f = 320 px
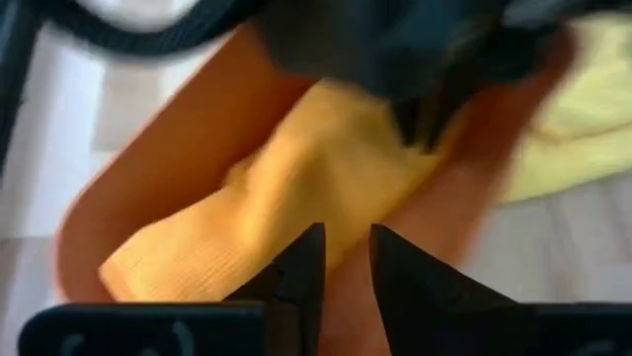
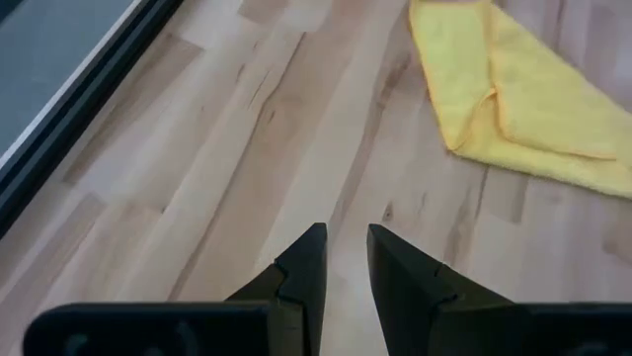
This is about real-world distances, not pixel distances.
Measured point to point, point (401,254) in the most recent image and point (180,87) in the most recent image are 29.1 cm apart.
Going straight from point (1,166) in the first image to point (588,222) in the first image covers 38.1 cm.
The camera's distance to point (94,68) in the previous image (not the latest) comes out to 23.1 cm.
